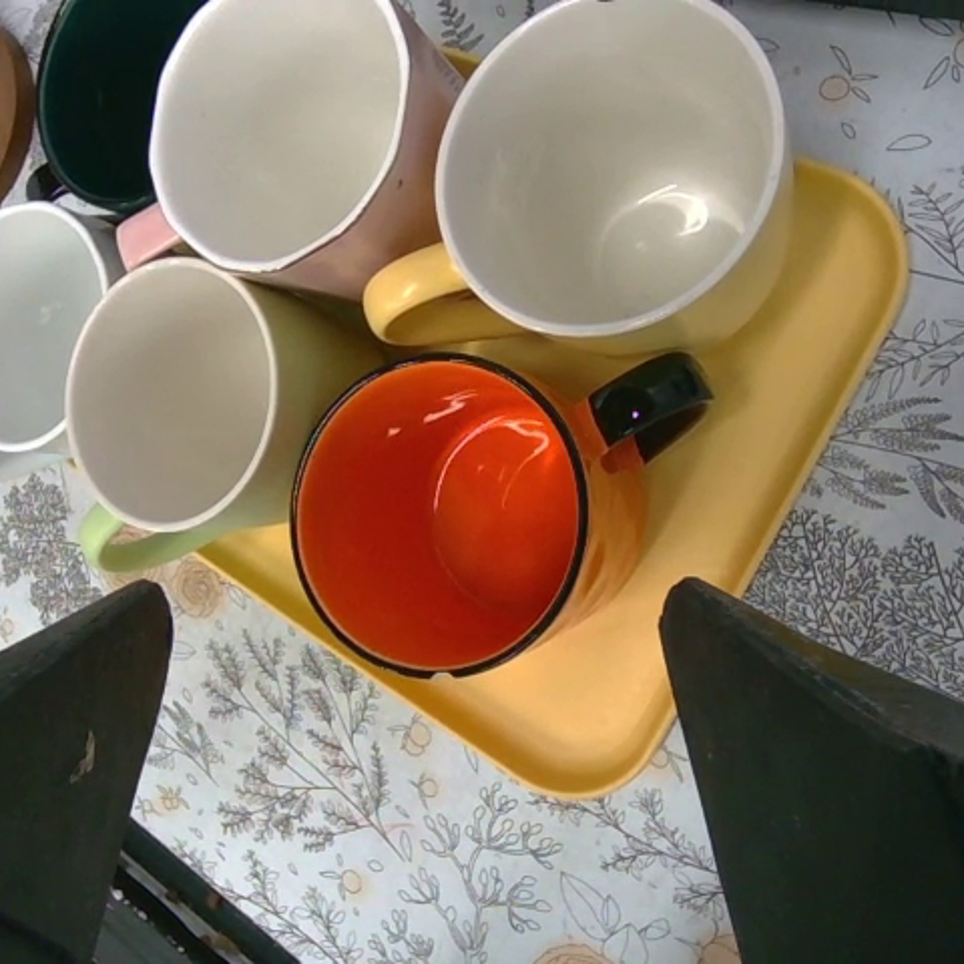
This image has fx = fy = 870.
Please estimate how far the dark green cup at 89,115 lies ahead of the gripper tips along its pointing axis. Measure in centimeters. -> 21.8
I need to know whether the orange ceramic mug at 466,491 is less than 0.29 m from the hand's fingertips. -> yep
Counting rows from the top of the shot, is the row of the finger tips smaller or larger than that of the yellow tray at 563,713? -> smaller
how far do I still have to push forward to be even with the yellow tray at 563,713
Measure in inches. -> 2.1
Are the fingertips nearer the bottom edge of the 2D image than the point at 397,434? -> yep
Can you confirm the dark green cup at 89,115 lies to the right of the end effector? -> nope
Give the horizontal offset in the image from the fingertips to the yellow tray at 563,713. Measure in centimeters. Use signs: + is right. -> +5.1
